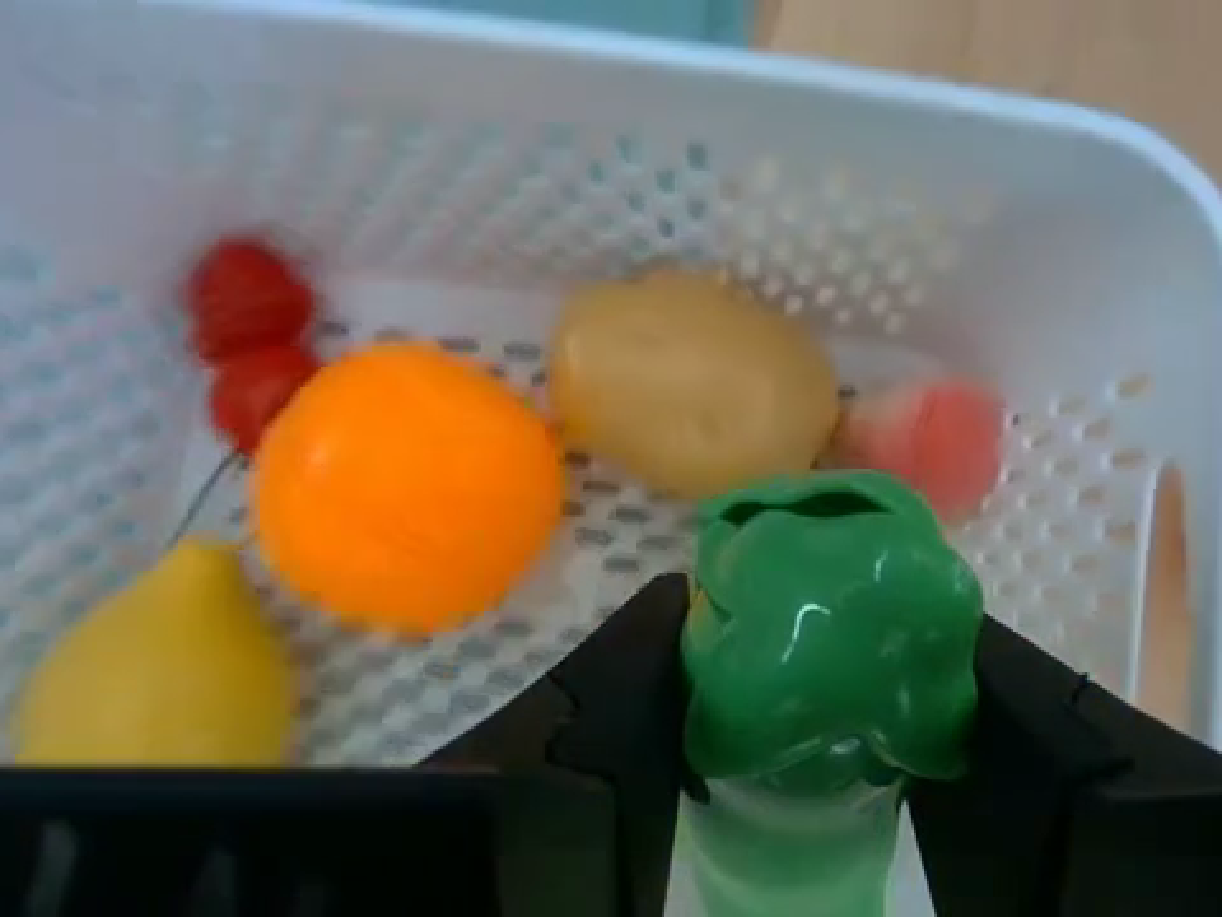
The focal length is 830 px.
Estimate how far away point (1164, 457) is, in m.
0.116
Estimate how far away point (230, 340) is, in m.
0.170
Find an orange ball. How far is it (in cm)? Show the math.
Location: (406, 492)
Opposite edges: (288, 402), (516, 579)
Size in the image = sqrt((516 - 288)^2 + (579 - 402)^2) = 289 px
Physical size ≈ 4.7 cm
Depth = focal length * physical size / size in the image = 830 * 4.7 / 289 = 13.5 cm
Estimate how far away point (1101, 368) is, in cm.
13.3
